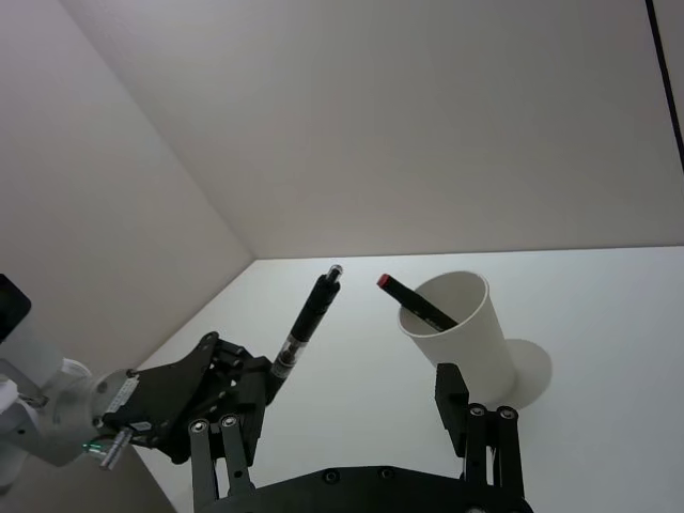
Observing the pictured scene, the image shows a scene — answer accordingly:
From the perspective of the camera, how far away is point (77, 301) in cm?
85.3

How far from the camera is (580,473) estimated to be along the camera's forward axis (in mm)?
325

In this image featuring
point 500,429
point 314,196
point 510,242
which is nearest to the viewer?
point 500,429

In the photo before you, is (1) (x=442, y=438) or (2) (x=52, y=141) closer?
(1) (x=442, y=438)

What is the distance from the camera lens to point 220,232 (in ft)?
3.41

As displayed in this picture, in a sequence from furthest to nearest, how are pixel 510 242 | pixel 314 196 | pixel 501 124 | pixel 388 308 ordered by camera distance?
pixel 314 196
pixel 388 308
pixel 510 242
pixel 501 124

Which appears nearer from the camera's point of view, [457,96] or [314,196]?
[457,96]

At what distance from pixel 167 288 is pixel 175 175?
259 millimetres

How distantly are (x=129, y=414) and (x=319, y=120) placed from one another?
18.94 inches

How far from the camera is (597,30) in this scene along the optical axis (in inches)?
14.18

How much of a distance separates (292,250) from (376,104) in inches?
18.75

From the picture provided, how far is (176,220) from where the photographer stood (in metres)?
0.97

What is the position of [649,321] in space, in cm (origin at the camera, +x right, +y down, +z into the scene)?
(29.2, 6.1, 39.3)

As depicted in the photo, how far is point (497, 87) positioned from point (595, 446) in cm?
35.2

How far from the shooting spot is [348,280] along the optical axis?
0.76 m

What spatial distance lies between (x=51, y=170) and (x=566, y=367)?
0.92m

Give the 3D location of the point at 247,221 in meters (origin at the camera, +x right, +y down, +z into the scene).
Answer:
(-0.220, -0.085, 1.011)

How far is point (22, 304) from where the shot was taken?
28.4cm

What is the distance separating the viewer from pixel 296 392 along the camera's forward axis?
59.4cm

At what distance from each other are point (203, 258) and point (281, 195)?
302 millimetres

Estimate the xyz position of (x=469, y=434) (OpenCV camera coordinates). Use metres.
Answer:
(0.044, 0.060, 0.140)

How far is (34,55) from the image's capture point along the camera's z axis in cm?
79.0

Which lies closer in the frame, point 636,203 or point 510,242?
point 636,203
